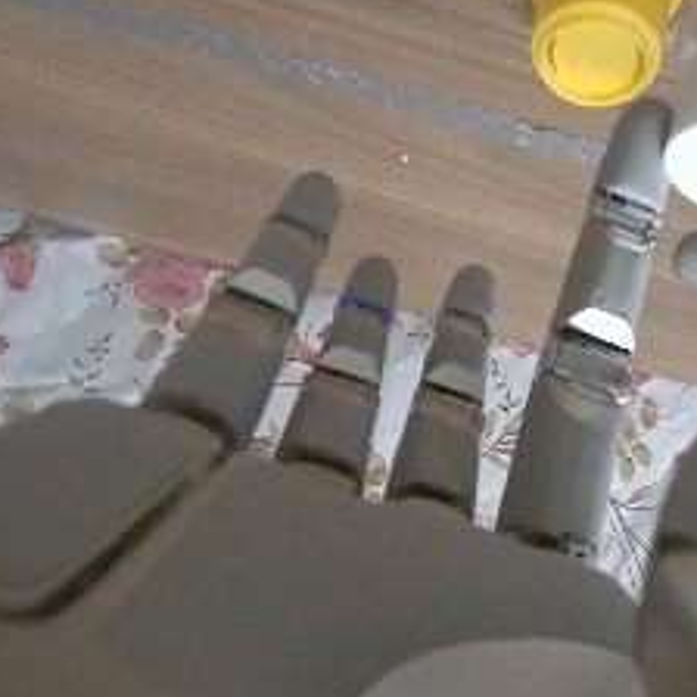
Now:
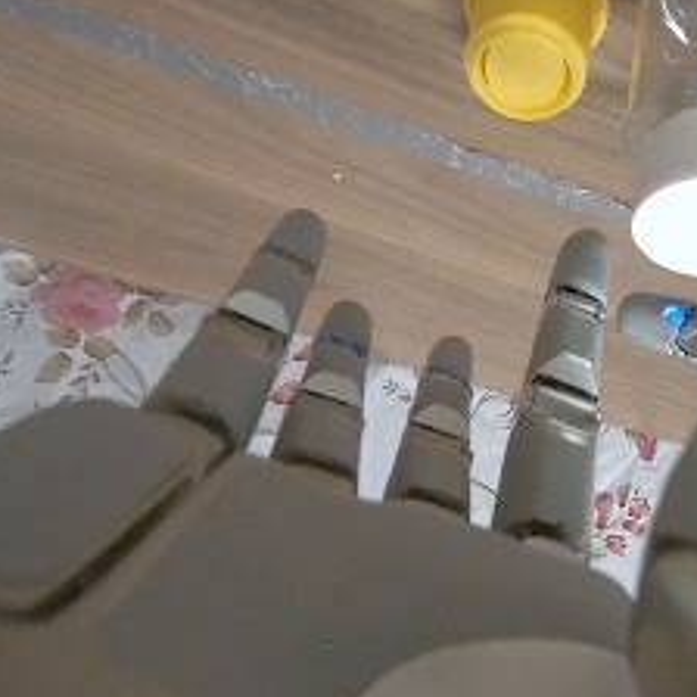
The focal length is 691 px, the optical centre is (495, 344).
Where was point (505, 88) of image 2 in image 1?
[574, 76]
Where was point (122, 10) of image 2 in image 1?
[188, 12]
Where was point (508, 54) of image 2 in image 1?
[576, 43]
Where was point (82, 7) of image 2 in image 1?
[149, 11]
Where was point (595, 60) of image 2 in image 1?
[671, 34]
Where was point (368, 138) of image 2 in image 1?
[434, 121]
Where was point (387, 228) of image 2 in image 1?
[456, 206]
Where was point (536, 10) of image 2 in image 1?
out of view
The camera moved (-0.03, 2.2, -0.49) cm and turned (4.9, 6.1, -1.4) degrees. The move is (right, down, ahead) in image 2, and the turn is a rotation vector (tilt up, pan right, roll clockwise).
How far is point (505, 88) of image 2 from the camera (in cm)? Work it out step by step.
Match in image 1: (574, 76)
Lens distortion: small, but non-square pixels can throw off triangulation
Estimated depth: about 25.2 cm
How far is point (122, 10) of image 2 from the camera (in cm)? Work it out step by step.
Match in image 1: (188, 12)
Lens distortion: small, but non-square pixels can throw off triangulation
Estimated depth: about 29.4 cm
